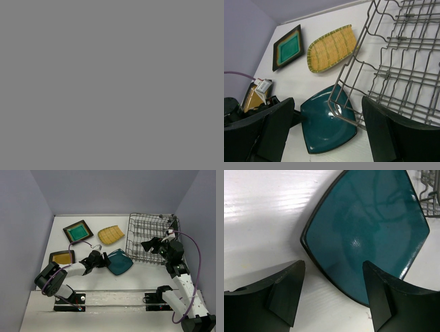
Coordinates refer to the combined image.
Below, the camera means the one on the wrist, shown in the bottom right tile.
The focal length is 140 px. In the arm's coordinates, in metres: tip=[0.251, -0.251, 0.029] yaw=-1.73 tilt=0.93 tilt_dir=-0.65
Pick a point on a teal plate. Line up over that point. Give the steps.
Teal plate: at (367, 228)
Going straight down, the gripper lands at: (333, 263)
Gap right in the image ≈ 0.046 m
Gap up in the image ≈ 0.038 m
Image right, in the arm's axes = (cos(yaw), sin(yaw)) = (cos(-1.73), sin(-1.73)) = (-0.159, -0.987)
Image up, in the arm's axes = (-sin(yaw), cos(yaw)) = (0.987, -0.159)
Move = gap right × image right + gap up × image up = 0.046 × (-0.159, -0.987) + 0.038 × (0.987, -0.159) = (0.030, -0.051) m
New position = tip + move = (0.251, -0.251) + (0.030, -0.051) = (0.281, -0.302) m
Length of the move = √(0.030² + (-0.051)²) = 0.059 m
Already lined up (within 0.02 m)? 0.059 ≥ 0.02, so no
